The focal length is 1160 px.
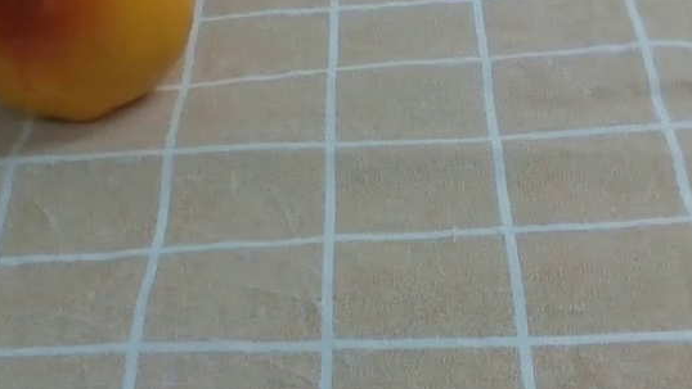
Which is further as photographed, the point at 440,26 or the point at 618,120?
the point at 440,26

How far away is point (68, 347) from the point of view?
290 millimetres

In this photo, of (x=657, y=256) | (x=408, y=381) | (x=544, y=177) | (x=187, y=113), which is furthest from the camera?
(x=187, y=113)

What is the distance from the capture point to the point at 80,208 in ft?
1.088

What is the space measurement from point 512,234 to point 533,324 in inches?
1.27

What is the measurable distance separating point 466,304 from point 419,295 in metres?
0.012

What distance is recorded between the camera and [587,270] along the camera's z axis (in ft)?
0.974

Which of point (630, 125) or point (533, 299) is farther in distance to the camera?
point (630, 125)

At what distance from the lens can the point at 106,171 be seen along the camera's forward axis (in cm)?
34.3

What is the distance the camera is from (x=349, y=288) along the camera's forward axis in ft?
0.980

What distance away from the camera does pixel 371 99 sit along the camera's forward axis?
35.9cm

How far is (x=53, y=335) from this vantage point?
0.962 ft

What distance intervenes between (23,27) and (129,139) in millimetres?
48

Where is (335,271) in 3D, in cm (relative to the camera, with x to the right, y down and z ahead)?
(-0.3, 2.0, 30.4)

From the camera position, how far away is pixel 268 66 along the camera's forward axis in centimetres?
37.7

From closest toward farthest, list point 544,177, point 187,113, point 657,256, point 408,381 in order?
point 408,381 → point 657,256 → point 544,177 → point 187,113

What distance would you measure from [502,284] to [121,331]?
0.097 m

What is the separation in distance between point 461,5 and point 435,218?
0.105 metres

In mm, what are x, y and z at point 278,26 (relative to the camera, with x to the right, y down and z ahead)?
(-23, -57, 394)

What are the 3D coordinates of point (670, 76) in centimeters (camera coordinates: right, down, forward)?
(9.6, -3.5, 35.4)

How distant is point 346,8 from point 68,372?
0.564 ft

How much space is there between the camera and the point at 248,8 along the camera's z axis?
15.92 inches

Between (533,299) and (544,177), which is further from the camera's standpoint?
(544,177)
